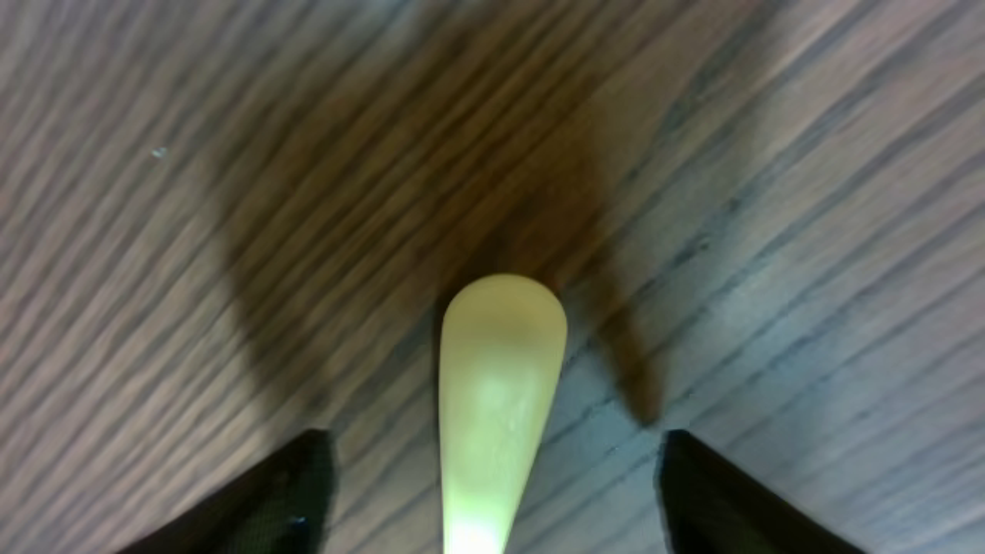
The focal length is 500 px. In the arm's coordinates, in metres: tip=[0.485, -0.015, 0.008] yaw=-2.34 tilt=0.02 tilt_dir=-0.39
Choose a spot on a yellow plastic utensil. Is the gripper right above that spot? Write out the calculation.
Yellow plastic utensil: at (504, 328)
Spot straight below the gripper: (487, 455)
Gap right in the image ~ 0.003 m
Gap up in the image ~ 0.028 m
Image right, in the arm's axes = (cos(yaw), sin(yaw)) = (cos(-2.34), sin(-2.34)) = (-0.696, -0.718)
Image up, in the arm's axes = (-sin(yaw), cos(yaw)) = (0.718, -0.696)
Move = gap right * image right + gap up * image up = 0.003 * (-0.696, -0.718) + 0.028 * (0.718, -0.696) = (0.018, -0.022) m
Target = tip + move = (0.485, -0.015) + (0.018, -0.022) = (0.503, -0.037) m
Distance to move = sqrt(0.018**2 + (-0.022)**2) = 0.028 m
Lined up (within 0.02 m)? 0.028 >= 0.02, so no
